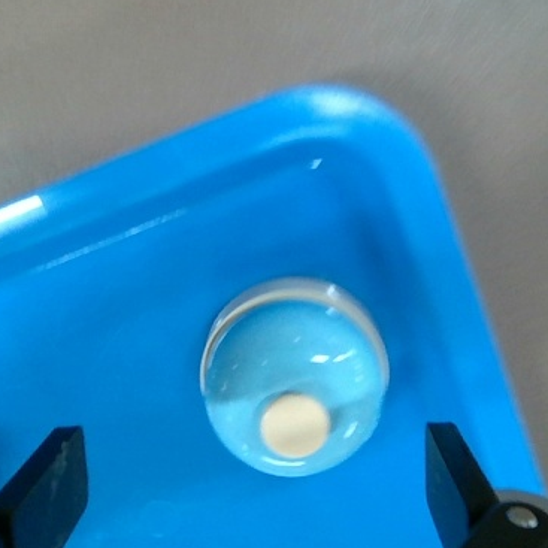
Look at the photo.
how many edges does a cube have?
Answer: 12 edges
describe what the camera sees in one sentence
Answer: A shiny light blue dome with a cream round knob sits in the corner of a blue tray on a grey-brown surface, with black gripper fingers at the lower edges.
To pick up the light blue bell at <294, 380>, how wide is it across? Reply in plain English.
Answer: The real-world width of the light blue bell at <294, 380> is close to 6.2cm.
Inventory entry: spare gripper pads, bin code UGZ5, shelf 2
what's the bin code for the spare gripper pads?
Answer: The bin code is UGZ5.
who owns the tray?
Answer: Can't tell from the photo.
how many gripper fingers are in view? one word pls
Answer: Two
